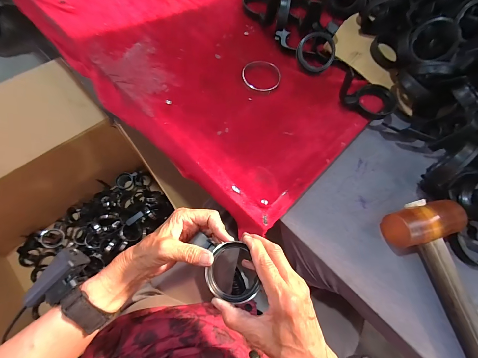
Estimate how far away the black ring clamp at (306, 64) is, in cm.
44.7
